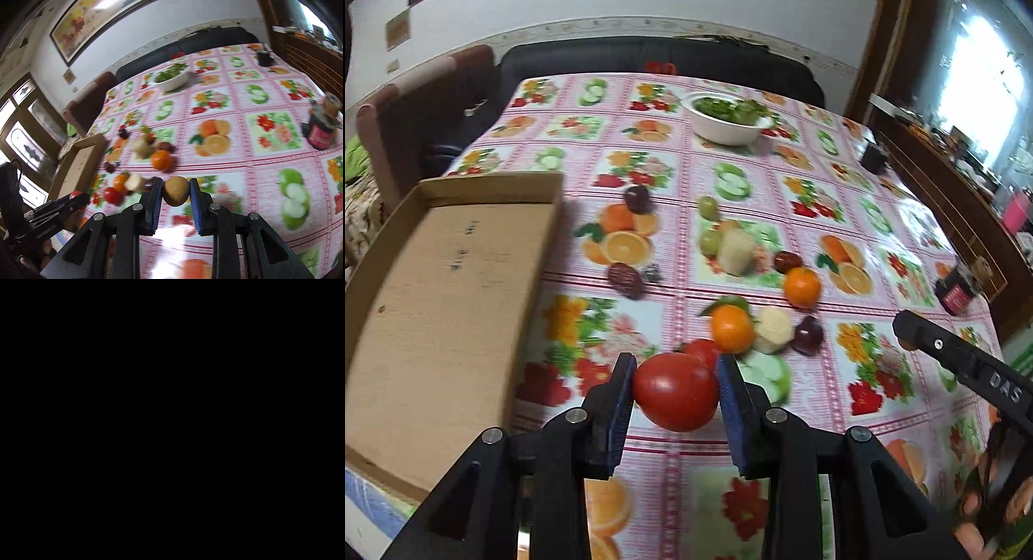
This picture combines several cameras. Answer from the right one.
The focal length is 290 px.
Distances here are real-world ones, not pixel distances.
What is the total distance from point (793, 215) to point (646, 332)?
23.9cm

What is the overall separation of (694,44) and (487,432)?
1.685m

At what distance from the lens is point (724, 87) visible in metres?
0.513

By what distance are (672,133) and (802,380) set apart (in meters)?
0.400

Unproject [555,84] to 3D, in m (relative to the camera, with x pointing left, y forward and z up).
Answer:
(0.264, 0.436, 0.400)

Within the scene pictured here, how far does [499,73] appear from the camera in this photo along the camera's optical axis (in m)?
1.009

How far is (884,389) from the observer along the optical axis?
0.648ft

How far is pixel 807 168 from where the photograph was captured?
0.422 meters

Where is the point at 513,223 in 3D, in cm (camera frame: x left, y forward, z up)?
(17.4, 24.5, 5.7)

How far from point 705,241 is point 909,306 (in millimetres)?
262

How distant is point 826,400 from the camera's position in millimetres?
187

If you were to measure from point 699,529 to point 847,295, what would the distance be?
0.812ft

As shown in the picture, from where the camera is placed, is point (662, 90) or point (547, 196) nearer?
point (547, 196)

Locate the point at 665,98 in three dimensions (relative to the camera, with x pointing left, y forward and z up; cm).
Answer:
(4.1, 47.0, 34.6)

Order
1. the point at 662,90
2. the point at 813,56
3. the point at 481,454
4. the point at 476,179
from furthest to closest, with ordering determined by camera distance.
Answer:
the point at 813,56
the point at 662,90
the point at 476,179
the point at 481,454

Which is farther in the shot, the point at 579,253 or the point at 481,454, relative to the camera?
the point at 579,253

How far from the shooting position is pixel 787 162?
0.421m

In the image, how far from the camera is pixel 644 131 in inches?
16.29

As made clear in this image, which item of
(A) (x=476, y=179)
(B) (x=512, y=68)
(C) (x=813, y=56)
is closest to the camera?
(A) (x=476, y=179)

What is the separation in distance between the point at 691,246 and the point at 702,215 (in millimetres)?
51

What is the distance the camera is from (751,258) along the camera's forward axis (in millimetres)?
244

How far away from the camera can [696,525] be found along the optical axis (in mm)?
121
